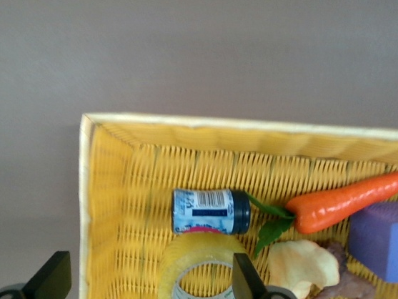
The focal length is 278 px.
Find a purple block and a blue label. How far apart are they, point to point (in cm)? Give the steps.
Purple block: pixel (378, 239), depth ~ 27.8 cm
Blue label: pixel (210, 210), depth ~ 27.7 cm
Offset in the image plane ~ 17.4 cm
Depth offset = 27.8 - 27.7 = 0.1 cm
Distance = sqrt(offset in the image plane**2 + depth offset**2) = sqrt(17.4**2 + 0.1**2) = 17.4 cm
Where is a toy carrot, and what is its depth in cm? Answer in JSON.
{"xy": [343, 201], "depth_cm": 28.7}
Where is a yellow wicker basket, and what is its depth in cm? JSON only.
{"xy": [110, 200], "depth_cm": 29.9}
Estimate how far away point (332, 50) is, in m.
0.296
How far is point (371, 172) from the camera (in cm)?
31.1
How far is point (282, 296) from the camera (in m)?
0.103
